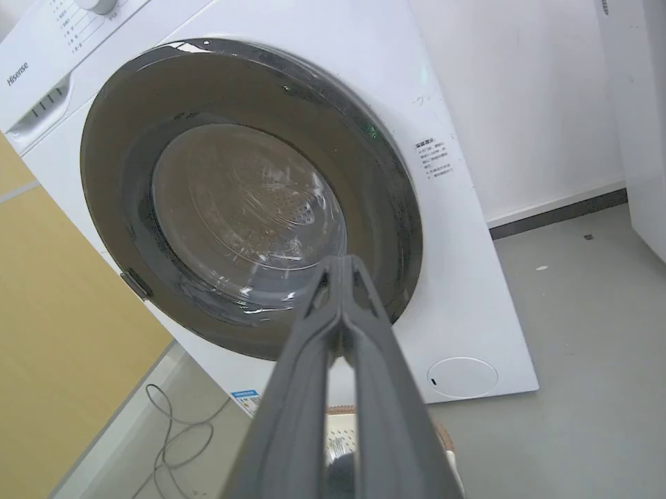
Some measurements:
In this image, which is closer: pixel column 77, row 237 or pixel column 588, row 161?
pixel column 588, row 161
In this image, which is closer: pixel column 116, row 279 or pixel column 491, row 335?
pixel column 491, row 335
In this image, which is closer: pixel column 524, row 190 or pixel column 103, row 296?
pixel column 524, row 190
